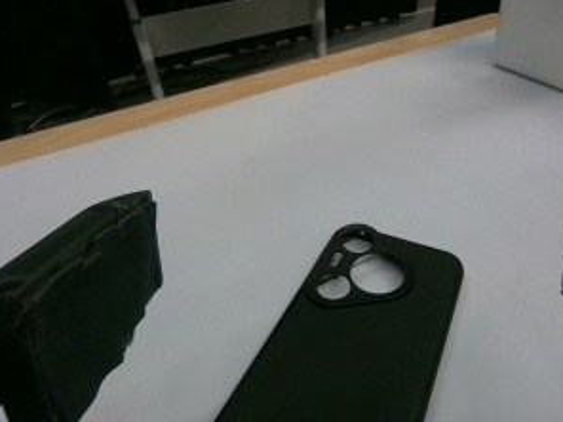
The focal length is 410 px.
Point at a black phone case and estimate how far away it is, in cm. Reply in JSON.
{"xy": [345, 367], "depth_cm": 18.2}
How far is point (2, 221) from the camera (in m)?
0.28
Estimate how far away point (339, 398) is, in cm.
17.2
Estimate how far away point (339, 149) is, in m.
0.34
